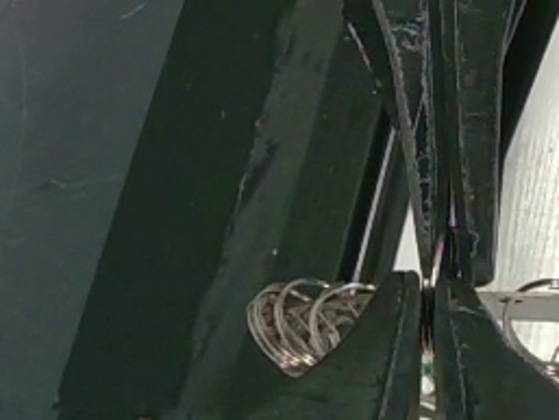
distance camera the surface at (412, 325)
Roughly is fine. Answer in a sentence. I'd say 12 cm.
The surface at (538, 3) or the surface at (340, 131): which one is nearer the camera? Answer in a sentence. The closer one is the surface at (538, 3).
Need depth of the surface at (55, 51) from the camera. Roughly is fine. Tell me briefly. Around 52 cm.
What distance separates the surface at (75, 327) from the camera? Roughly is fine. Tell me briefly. Estimated at 45 cm.
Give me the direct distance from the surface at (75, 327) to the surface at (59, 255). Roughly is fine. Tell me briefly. Straight line: 4 cm.
